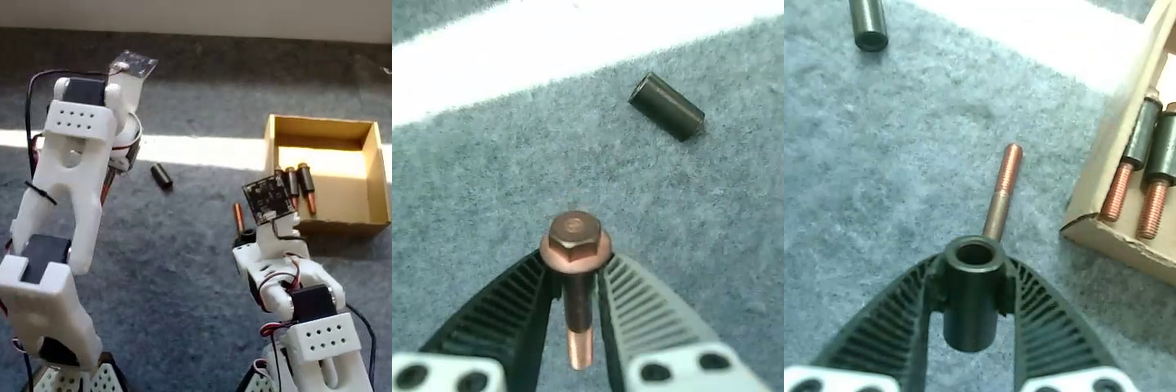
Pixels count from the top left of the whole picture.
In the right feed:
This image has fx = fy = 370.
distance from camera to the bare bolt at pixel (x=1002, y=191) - 7.3 inches.
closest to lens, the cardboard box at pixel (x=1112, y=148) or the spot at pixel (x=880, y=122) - The cardboard box at pixel (x=1112, y=148).
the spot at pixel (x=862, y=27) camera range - 7.8 inches.
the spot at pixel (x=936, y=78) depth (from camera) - 8.2 inches.
